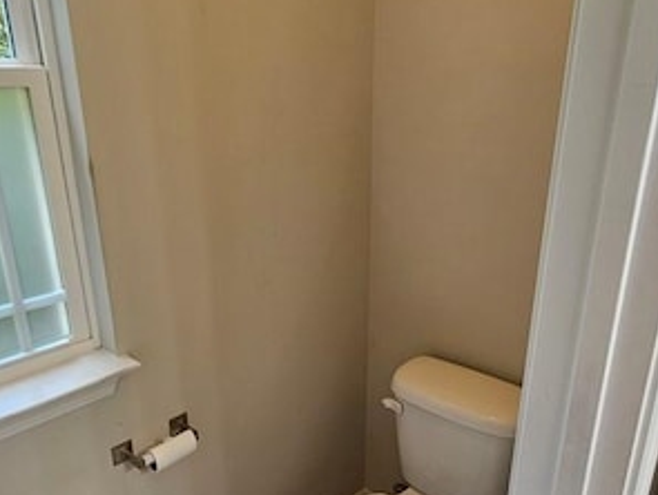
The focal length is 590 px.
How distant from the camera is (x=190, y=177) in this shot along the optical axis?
1.33 m

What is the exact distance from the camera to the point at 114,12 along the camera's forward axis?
114cm

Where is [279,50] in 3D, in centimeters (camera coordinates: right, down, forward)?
(-11, -46, 145)

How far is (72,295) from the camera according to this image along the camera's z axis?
4.08 ft

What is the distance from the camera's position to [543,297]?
0.56 m

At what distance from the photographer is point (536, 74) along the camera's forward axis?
1.41 metres

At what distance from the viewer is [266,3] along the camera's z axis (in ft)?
4.59

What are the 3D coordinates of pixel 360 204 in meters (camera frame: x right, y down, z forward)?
(0.10, -0.12, 1.76)

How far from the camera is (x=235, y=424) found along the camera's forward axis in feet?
5.10

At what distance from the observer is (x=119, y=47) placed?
1164 mm

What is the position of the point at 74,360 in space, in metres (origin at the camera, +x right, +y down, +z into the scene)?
(-0.53, 0.24, 1.25)

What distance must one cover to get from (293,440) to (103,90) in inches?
43.4

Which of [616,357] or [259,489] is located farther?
[259,489]

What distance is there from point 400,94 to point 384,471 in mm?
1253

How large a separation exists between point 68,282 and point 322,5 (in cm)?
89

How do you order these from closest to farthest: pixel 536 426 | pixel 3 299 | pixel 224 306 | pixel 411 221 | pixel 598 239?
pixel 598 239
pixel 536 426
pixel 3 299
pixel 224 306
pixel 411 221

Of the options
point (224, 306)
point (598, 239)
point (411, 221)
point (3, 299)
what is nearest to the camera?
point (598, 239)

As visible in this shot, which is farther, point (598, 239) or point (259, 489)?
point (259, 489)

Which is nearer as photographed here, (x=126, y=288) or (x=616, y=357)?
(x=616, y=357)

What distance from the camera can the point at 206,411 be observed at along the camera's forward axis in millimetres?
1469

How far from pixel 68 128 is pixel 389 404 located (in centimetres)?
106

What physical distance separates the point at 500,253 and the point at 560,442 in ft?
3.33

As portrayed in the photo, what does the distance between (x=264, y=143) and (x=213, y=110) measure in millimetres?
167
